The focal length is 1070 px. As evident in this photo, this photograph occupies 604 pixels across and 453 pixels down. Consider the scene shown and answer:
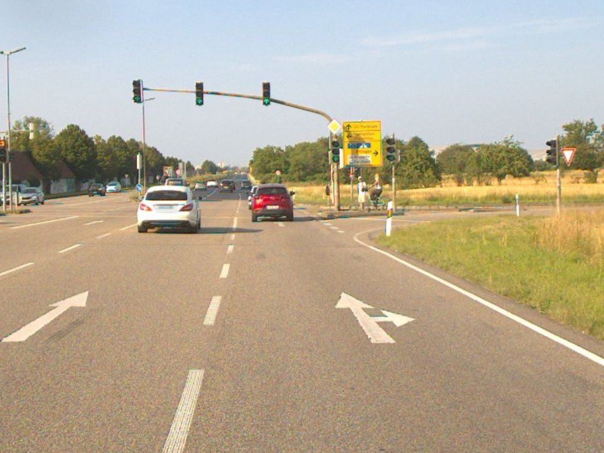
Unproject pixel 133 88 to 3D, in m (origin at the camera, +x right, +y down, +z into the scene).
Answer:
(-8.81, -6.86, 55.40)

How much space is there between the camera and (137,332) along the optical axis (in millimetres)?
10960

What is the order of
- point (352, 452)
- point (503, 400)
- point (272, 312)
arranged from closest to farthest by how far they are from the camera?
point (352, 452)
point (503, 400)
point (272, 312)

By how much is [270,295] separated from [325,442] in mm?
8309

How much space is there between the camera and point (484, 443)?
21.1 feet

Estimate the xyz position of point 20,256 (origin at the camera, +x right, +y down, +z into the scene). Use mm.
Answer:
(-5840, 585, 21955)

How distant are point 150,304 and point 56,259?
8180mm

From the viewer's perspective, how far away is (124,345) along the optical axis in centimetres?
1016

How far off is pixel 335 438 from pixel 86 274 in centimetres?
1184

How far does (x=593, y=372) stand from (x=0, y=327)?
6008 millimetres

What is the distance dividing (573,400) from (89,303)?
736 centimetres

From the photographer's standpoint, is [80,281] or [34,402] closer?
[34,402]

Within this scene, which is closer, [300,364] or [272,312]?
[300,364]

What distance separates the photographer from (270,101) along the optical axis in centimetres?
5519

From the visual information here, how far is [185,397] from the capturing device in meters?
7.58

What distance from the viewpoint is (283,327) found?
37.8ft

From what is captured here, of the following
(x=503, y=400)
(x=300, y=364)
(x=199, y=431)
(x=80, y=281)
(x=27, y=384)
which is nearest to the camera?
(x=199, y=431)

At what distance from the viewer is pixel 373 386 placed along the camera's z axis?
26.8 feet

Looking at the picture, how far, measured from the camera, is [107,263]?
20.2 metres

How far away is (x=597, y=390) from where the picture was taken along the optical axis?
8100 millimetres

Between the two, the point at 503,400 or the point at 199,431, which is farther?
the point at 503,400

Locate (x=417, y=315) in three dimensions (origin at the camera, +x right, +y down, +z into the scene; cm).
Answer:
(132, 98, 1255)

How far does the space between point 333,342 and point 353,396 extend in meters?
2.62
